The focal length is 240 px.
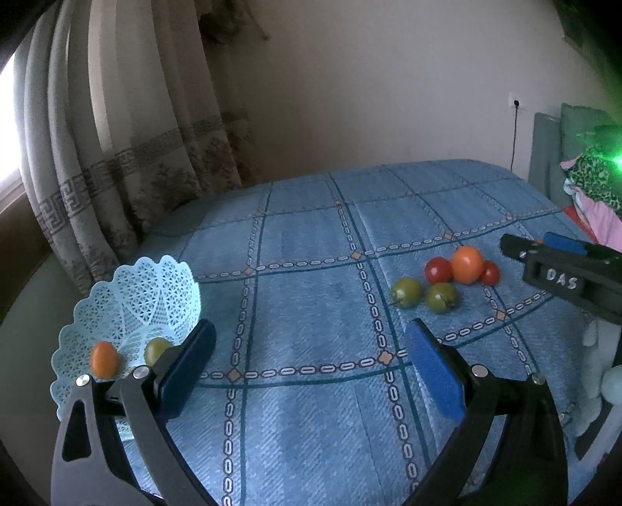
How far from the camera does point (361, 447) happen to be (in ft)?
0.403

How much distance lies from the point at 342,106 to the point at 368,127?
6.20 inches

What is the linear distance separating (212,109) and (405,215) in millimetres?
658

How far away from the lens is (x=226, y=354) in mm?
195

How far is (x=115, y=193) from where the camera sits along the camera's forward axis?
30.7 centimetres

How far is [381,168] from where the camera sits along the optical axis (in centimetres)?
48.4

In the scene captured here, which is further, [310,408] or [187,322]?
[187,322]

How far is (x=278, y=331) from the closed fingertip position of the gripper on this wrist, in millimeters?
90

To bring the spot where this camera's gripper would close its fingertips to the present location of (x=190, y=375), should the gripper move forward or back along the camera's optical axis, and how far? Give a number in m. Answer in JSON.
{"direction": "back", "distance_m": 0.053}

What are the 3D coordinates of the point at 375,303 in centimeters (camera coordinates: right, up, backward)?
(6.4, -4.5, -22.2)

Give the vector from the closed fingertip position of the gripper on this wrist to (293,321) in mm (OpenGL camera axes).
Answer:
(-14, -26, -86)

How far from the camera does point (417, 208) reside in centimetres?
33.1

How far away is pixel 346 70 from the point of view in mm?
832

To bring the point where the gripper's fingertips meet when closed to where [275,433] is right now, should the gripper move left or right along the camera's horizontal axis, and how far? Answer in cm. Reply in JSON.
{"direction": "left", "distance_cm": 2.3}

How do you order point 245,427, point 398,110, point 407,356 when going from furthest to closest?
1. point 398,110
2. point 407,356
3. point 245,427

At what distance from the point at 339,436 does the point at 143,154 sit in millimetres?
604

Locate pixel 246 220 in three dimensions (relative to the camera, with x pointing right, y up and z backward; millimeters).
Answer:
(-100, 58, -374)

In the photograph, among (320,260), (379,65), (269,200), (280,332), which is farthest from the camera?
(379,65)

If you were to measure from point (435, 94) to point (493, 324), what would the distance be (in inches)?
46.81

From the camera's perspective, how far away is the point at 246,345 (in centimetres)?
20.1

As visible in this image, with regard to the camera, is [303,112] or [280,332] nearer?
[280,332]

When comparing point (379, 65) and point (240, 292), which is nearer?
point (240, 292)

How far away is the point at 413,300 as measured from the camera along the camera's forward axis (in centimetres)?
20.0

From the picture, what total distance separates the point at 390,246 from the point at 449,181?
243 mm

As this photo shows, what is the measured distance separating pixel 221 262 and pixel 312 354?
0.177 metres

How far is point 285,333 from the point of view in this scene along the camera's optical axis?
0.677 ft

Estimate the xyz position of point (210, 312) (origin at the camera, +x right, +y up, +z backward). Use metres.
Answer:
(-0.105, -0.060, -0.236)
